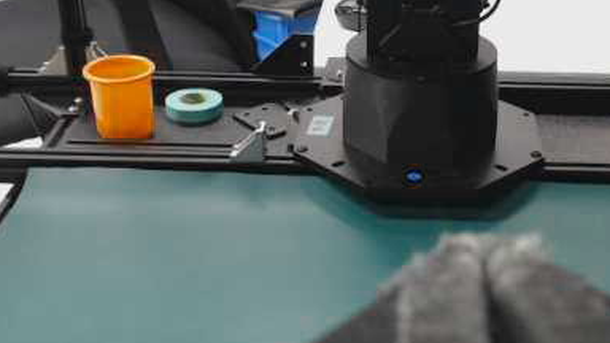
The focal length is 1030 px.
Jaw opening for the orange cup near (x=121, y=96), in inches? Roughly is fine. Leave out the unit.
2

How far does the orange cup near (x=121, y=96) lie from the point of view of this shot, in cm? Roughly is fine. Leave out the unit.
86

